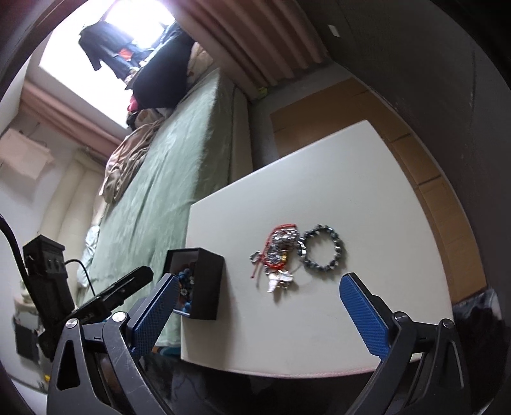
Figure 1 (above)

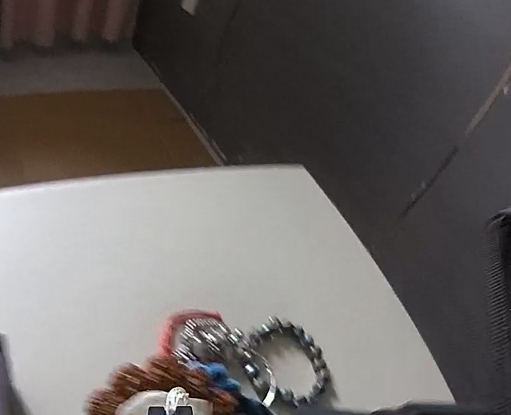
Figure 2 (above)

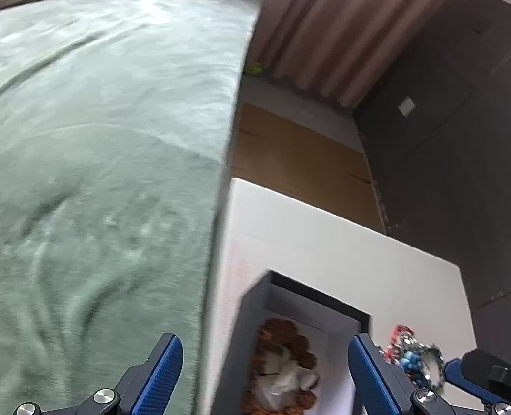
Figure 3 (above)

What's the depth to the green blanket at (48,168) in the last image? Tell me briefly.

24.8 cm.

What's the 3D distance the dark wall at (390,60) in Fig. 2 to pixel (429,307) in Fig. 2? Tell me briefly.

Approximately 46.2 cm.

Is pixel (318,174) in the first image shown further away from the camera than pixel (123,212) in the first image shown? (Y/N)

N

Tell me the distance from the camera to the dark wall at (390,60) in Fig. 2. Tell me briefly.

Close to 71.3 cm.

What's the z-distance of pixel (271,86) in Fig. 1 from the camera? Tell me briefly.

About 137.1 cm from the camera.

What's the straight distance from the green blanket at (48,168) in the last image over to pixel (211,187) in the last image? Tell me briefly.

Around 18.3 cm, point to point.

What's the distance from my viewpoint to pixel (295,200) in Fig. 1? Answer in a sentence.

The camera is 30.4 cm from pixel (295,200) in Fig. 1.

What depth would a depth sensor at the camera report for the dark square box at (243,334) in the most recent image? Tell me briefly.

19.4 cm.

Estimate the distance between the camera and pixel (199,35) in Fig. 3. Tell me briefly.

Around 60.5 cm.

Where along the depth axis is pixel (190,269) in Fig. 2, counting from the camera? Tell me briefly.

27.5 cm, roughly.

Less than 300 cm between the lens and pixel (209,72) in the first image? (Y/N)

Y

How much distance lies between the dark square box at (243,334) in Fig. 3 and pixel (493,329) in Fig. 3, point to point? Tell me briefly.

79.0 cm

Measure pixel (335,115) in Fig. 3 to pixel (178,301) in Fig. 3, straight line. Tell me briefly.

About 164.0 cm, straight-line.

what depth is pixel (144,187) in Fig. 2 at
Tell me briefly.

32.0 cm from the camera.

